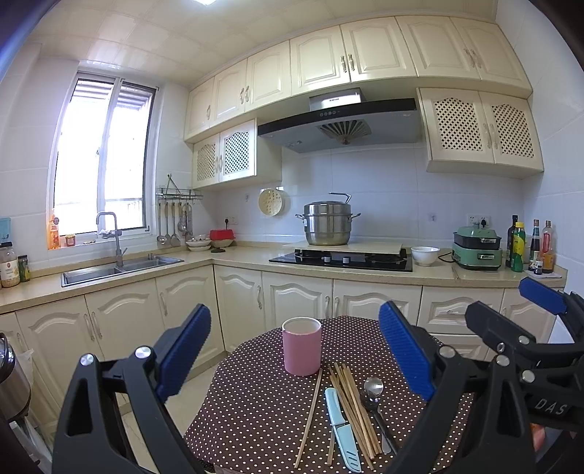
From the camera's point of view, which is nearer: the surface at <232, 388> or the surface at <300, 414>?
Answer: The closer one is the surface at <300, 414>.
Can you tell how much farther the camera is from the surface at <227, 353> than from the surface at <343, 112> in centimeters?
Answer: Around 57.9 cm deeper.
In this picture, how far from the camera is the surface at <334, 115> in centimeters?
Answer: About 104.6 cm.
